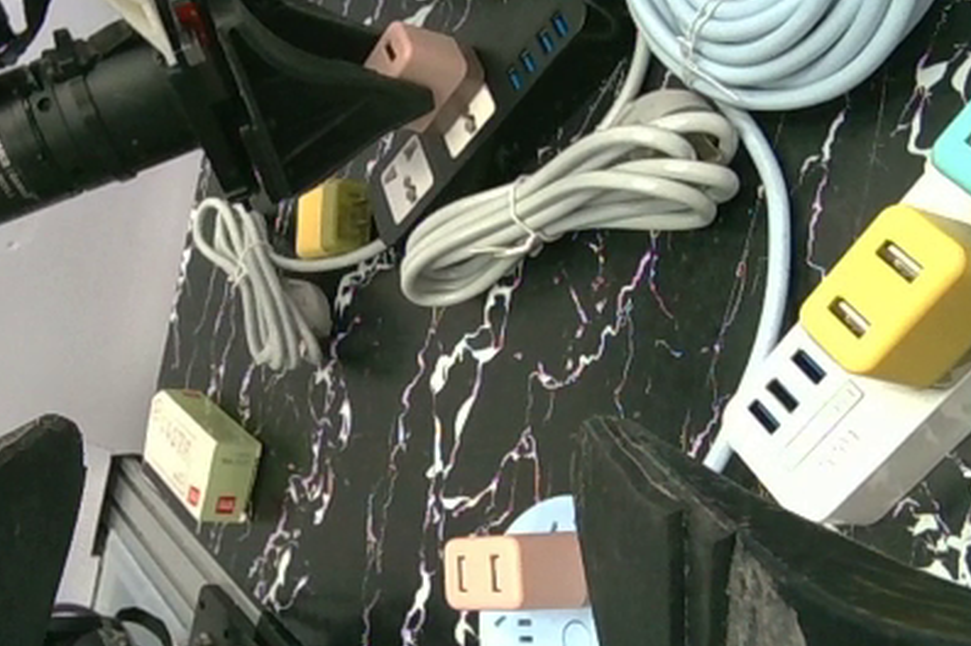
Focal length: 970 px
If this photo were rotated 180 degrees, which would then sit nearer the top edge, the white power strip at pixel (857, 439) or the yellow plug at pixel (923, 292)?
the white power strip
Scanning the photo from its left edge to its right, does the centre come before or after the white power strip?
before
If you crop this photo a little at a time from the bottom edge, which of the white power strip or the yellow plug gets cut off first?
the white power strip
